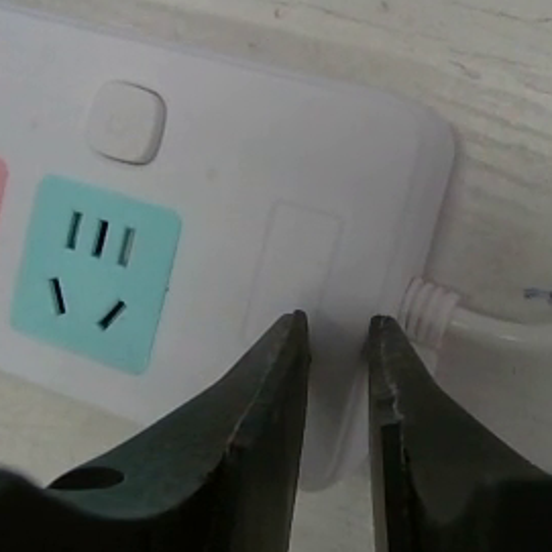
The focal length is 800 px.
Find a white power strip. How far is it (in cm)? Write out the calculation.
Pixel: (68, 204)
Edges: (0, 367), (91, 29)
Size in pixels = √((91 - 0)² + (367 - 29)²) = 350 px
Real size ≈ 7.6 cm
Distance from the camera = focal length × real size / size in pixels = 800 × 7.6 / 350 = 17.4 cm
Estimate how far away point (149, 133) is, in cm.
16.4
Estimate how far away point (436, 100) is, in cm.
17.4
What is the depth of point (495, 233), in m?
0.172
